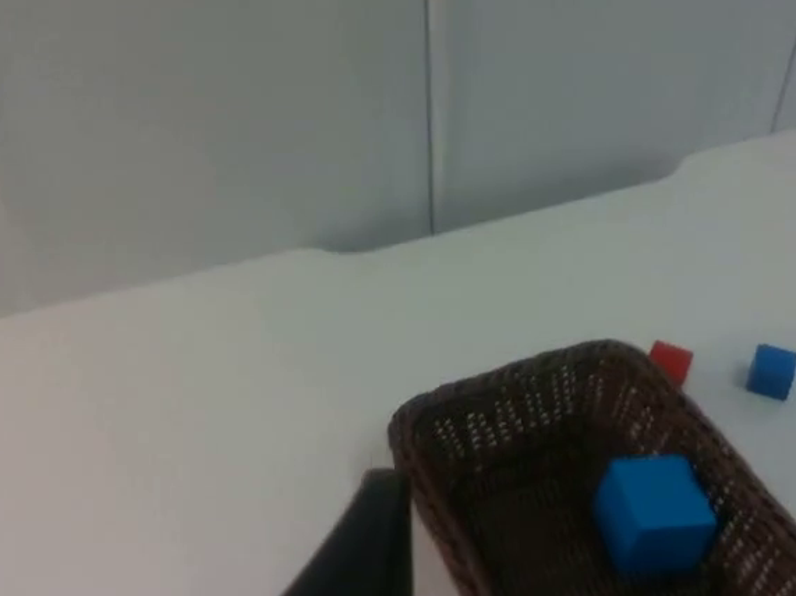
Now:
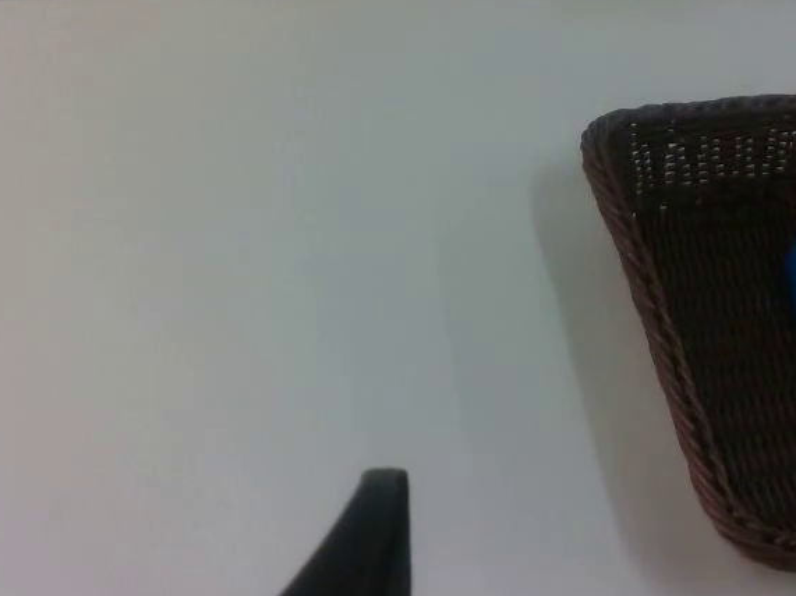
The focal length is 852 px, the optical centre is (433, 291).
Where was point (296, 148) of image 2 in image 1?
[111, 483]
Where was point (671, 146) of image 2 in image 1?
[471, 416]
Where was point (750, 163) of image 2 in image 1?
[543, 413]
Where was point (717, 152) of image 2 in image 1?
[512, 411]
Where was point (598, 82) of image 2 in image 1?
[398, 341]
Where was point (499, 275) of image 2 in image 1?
hidden
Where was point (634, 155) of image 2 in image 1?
[440, 432]
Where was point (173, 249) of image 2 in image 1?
out of view
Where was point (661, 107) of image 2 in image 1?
[455, 386]
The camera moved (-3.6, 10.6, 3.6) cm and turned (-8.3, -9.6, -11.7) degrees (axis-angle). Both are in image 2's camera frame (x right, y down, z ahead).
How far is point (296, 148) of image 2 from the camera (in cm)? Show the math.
In image 1: (111, 483)
Lens distortion: small
Without the rotation = (111, 483) rotated by (8.3, 9.6, 11.7) degrees = (251, 301)
Shift in y = 301 − 148 = 153 px
Pixels from centre = 301 − 291 = 10 px
Depth = (focal length × move down − pixels from centre × move ahead) / shift = (852 × 10.6 − 10 × 3.6) / 153 = (9031.2 − 36) / 153 = 8995.2 / 153 = 58.8 cm
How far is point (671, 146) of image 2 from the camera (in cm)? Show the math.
In image 1: (471, 416)
Lens distortion: small
Without the rotation = (471, 416) rotated by (8.3, 9.6, 11.7) degrees = (600, 313)
Shift in y = 313 − 146 = 167 px
Pixels from centre = 313 − 291 = 22 px
Depth = (focal length × move down − pixels from centre × move ahead) / shift = (852 × 10.6 − 22 × 3.6) / 167 = (9031.2 − 79.2) / 167 = 8952 / 167 = 53.6 cm
